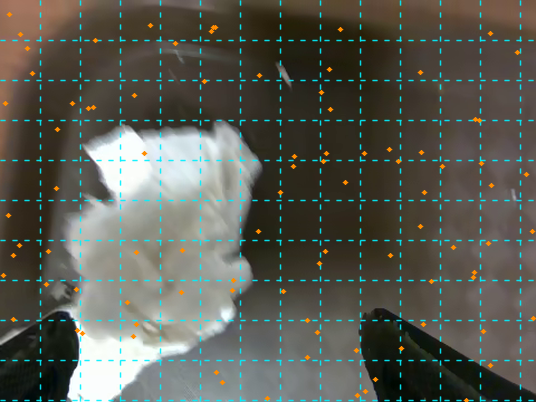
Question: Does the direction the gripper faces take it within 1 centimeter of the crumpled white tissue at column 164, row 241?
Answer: no

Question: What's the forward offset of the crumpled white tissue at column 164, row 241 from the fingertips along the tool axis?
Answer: 1.0 centimeters

